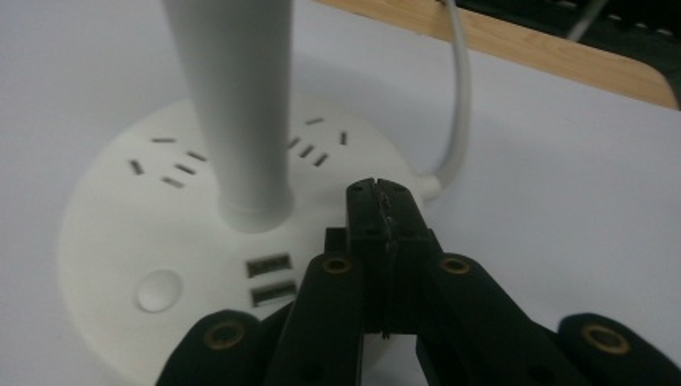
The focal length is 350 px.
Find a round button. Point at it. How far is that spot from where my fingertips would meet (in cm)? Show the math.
Where the fingertips would meet: at (367, 213), depth ≈ 11.2 cm
Round button: at (159, 290), depth ≈ 9.6 cm
Ahead = object depth - fingertip depth = 9.6 - 11.2 = -1.6 cm
Right of the fingertips ≈ -5.9 cm
Down from the fingertips ≈ 2.1 cm
Straight-line distance = sqrt(ahead^2 + right^2 + down^2) = sqrt((-1.6)^2 + (-5.9)^2 + 2.1^2) = 6.5 cm
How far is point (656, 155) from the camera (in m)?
0.205
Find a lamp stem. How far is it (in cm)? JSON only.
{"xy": [241, 103], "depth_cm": 7.2}
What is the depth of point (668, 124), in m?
0.224
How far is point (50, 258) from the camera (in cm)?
12.6
